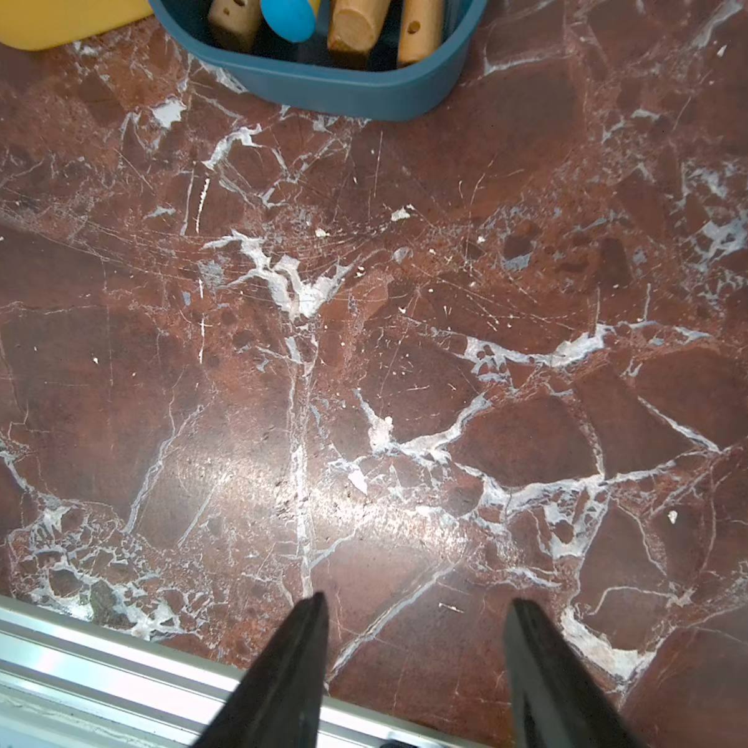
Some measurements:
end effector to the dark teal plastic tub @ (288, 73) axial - 166 mm
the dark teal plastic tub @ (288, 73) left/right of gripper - left
